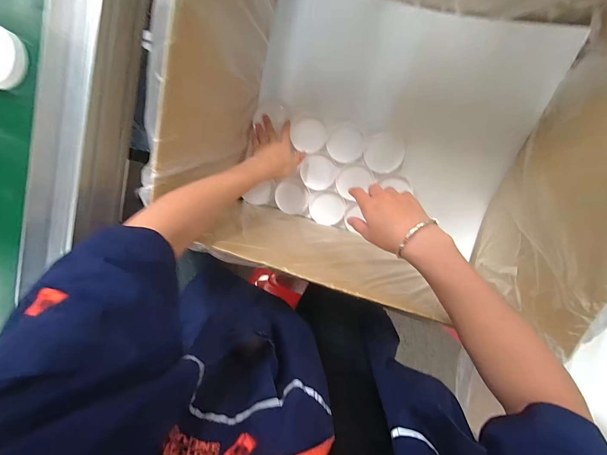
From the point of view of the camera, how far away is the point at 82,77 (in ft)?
1.18

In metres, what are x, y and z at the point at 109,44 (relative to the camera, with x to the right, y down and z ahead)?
(-0.271, -0.256, 0.376)

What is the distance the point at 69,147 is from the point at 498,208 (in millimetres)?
697

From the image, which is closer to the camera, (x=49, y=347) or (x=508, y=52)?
(x=49, y=347)

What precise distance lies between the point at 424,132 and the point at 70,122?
60.2 centimetres

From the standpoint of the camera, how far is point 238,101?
467mm

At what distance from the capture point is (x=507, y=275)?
428 mm

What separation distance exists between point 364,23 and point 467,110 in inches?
9.80

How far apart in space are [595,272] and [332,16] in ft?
1.78

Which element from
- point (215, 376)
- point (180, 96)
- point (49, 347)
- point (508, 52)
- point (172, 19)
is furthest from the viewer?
point (508, 52)

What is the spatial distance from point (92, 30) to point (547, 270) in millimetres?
672

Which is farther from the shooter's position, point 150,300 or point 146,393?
point 150,300

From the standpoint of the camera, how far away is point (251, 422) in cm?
22.4

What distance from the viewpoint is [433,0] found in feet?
1.51

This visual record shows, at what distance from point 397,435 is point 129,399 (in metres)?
0.22

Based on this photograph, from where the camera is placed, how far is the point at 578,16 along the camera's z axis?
0.41 meters

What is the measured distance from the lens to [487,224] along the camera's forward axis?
21.01 inches

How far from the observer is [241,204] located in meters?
0.55

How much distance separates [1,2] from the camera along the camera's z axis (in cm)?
73.9

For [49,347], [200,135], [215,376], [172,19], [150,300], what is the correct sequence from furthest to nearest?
[200,135], [172,19], [215,376], [150,300], [49,347]

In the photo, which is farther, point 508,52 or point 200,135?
point 508,52

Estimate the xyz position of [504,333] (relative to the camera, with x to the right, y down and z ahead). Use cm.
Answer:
(19.8, 10.4, 26.9)

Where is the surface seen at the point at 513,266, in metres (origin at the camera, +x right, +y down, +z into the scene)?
(0.324, 0.060, 0.422)
